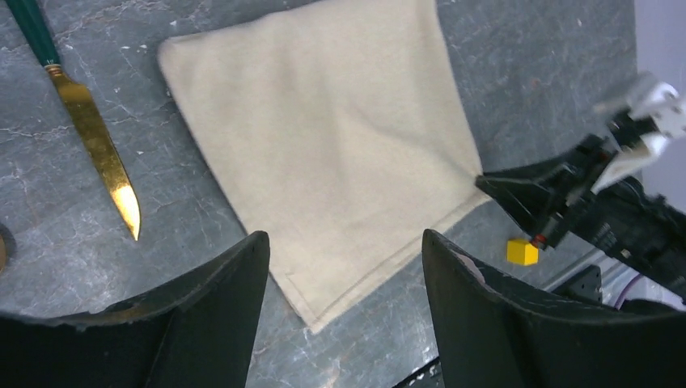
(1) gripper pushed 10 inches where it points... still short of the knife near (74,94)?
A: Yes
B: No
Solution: B: No
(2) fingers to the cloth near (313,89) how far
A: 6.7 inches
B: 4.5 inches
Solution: A: 6.7 inches
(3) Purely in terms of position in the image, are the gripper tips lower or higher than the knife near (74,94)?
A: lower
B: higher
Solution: A: lower
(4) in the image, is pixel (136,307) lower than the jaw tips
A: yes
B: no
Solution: A: yes
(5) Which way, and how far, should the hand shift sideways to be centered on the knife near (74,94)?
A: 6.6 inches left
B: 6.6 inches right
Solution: A: 6.6 inches left
